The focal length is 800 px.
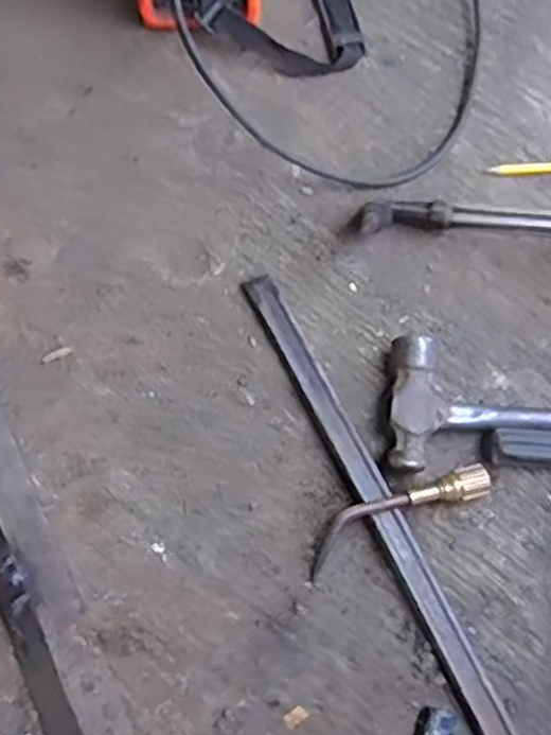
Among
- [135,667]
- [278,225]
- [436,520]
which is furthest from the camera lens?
[278,225]

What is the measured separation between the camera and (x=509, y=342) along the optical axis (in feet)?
2.239

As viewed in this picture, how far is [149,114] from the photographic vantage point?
0.738 metres

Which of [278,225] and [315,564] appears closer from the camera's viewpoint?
[315,564]

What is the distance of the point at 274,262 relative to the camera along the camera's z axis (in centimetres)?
69.2

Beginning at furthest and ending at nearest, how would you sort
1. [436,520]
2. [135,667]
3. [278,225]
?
[278,225], [436,520], [135,667]

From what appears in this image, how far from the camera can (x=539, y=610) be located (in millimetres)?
608

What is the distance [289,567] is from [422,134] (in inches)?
15.98

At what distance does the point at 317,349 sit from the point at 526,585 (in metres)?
0.248

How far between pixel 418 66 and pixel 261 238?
232 millimetres

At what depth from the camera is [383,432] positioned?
649 mm

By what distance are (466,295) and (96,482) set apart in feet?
1.130

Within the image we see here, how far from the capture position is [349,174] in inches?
28.94

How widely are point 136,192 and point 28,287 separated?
125mm

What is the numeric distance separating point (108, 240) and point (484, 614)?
43.0 cm

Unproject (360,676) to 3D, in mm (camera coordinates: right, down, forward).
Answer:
(63, 228, 579)

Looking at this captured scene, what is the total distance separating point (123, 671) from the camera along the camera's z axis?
0.563 metres

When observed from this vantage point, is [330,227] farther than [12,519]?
Yes

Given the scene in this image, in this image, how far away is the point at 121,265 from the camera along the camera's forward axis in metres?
0.679

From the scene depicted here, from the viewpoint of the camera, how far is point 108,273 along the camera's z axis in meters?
0.676

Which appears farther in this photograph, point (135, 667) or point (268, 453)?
point (268, 453)

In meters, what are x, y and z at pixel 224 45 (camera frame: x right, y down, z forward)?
(-0.046, -0.287, 0.744)

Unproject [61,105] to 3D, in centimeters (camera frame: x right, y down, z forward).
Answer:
(-19.0, -23.2, 73.1)
